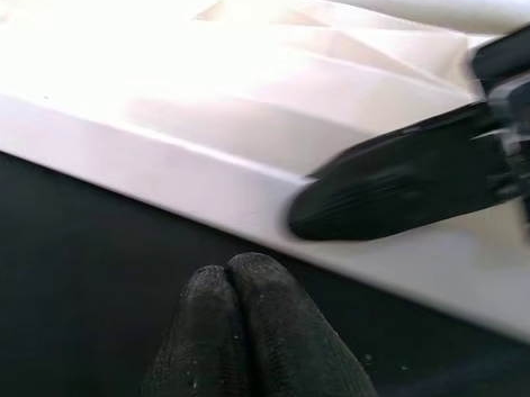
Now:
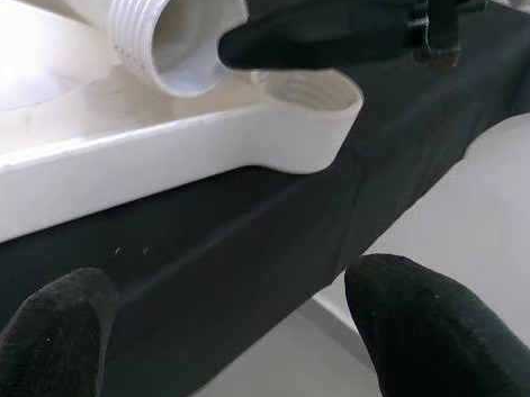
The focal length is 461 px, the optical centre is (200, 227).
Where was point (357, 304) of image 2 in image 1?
on the gripper
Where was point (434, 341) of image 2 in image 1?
on the gripper
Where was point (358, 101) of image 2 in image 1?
out of view
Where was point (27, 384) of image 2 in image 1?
on the gripper
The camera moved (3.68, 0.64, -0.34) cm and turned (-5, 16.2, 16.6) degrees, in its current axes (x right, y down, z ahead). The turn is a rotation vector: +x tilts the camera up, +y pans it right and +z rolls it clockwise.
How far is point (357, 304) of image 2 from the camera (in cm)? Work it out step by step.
Same point in image 1: it moves with the camera, so can't triangulate
Depth ≈ 9.3 cm
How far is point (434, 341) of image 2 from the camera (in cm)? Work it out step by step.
Same point in image 1: it moves with the camera, so can't triangulate
Depth ≈ 7.0 cm
